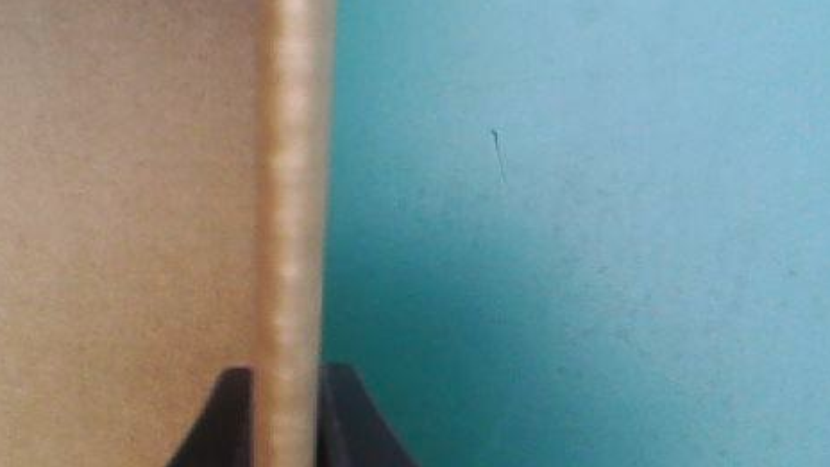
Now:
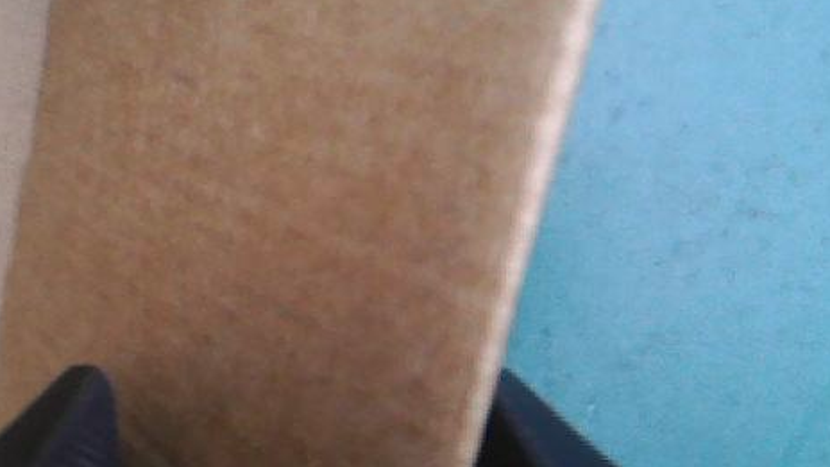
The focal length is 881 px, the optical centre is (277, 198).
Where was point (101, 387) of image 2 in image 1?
on the gripper
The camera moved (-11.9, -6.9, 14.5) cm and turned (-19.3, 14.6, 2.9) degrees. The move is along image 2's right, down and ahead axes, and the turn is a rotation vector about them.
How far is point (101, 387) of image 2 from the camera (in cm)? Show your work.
Same point in image 1: it moves with the camera, so can't triangulate
Depth ~ 11.2 cm
